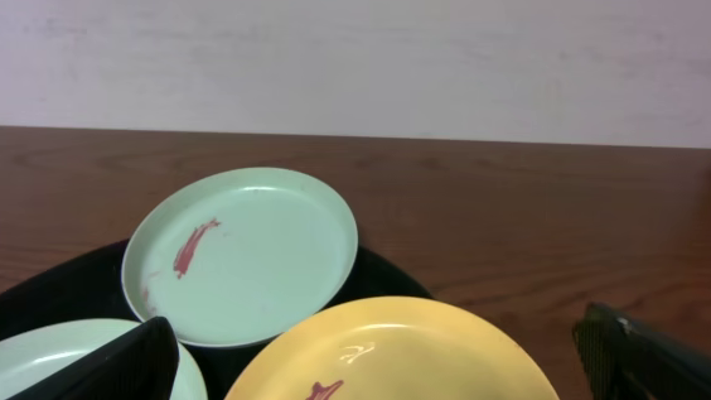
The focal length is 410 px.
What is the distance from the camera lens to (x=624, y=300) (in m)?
0.34

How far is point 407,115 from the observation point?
1.987ft

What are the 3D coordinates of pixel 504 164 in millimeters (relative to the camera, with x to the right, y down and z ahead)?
(206, -49, 558)

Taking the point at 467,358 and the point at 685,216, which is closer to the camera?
the point at 467,358

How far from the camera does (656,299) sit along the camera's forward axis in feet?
1.12

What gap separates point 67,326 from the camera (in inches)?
10.44

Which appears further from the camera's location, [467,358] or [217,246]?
[217,246]

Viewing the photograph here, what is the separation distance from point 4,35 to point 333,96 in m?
0.44

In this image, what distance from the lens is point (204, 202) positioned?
371 mm

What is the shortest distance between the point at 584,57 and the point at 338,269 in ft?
1.58

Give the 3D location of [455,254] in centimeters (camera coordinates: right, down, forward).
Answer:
(9.5, 5.1, 38.8)

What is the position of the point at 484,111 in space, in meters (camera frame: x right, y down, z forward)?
(0.192, -0.132, 0.602)

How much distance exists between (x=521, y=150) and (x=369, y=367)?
459 millimetres

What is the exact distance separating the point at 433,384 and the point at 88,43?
596 mm

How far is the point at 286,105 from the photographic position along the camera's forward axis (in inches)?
23.47

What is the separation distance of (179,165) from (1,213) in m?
0.18

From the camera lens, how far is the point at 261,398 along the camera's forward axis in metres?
0.23

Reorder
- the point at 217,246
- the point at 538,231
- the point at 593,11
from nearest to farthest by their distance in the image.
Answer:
the point at 217,246
the point at 538,231
the point at 593,11

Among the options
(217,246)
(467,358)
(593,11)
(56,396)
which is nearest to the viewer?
(56,396)

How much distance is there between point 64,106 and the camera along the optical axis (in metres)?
0.60

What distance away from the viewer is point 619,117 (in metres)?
0.61

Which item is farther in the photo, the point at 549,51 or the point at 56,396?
the point at 549,51

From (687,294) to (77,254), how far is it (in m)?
0.54
